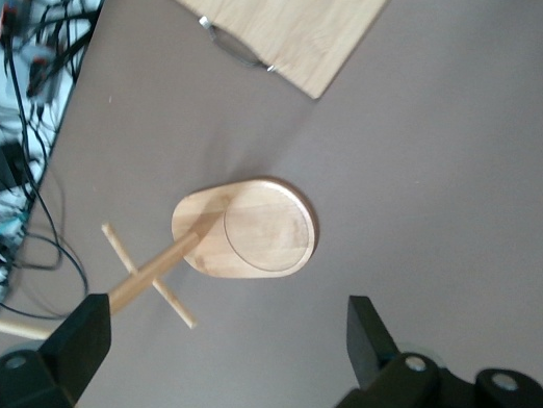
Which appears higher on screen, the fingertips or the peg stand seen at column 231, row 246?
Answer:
the peg stand seen at column 231, row 246
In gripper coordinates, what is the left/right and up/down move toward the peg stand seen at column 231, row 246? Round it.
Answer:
0.02 m to the left, 0.08 m down
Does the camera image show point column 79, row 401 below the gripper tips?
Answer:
yes
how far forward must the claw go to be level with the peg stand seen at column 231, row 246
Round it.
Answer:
0.39 m
